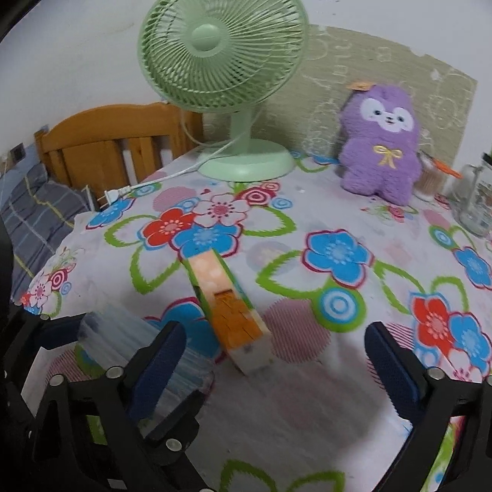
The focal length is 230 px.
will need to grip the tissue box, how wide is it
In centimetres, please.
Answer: Roughly 2.4 cm
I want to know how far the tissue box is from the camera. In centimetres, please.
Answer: Roughly 11.2 cm
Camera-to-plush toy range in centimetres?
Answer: Roughly 29.4 cm
